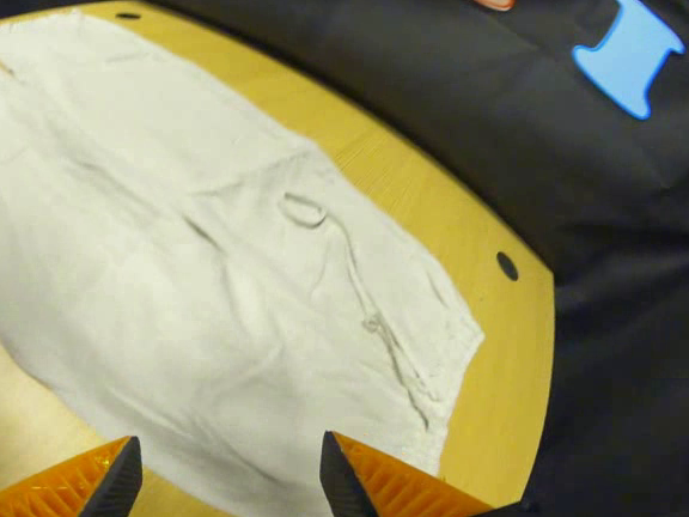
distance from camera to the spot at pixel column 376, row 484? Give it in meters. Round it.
0.11
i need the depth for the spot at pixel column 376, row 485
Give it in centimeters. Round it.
11
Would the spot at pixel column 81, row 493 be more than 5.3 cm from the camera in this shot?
Yep
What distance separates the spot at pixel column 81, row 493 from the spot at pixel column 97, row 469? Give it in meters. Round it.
0.02
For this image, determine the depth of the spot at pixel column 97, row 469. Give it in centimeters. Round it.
9
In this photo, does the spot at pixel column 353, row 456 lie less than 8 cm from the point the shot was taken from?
Nope
